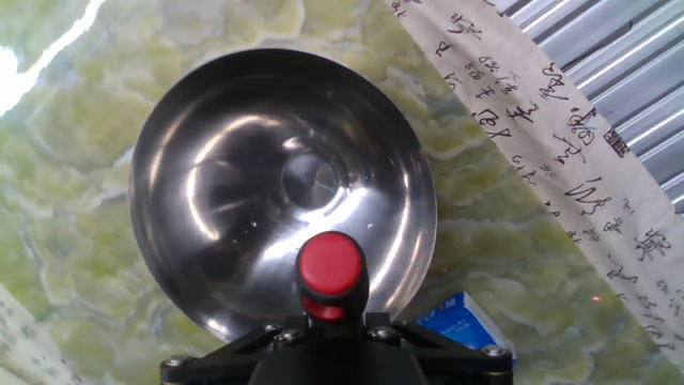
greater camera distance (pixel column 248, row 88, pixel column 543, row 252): pixel column 543, row 252
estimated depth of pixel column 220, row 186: 464 millimetres
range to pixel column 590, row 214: 496 millimetres
